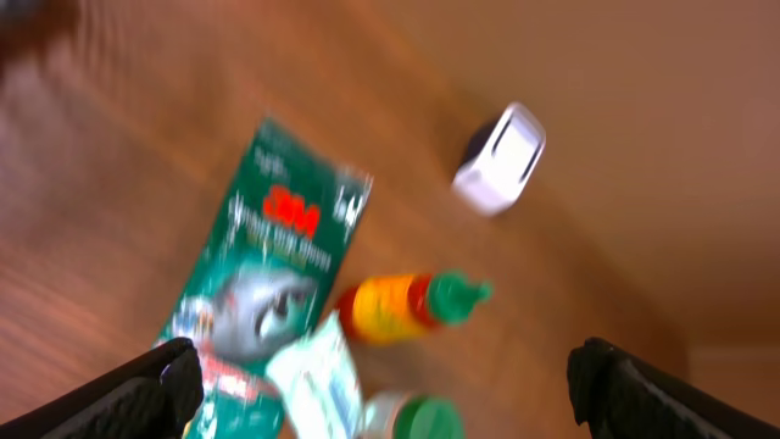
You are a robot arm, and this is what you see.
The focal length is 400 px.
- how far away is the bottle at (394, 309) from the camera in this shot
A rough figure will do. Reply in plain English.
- I'd estimate 0.33 meters.
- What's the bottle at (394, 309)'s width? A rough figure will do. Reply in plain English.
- Approximately 0.05 meters.
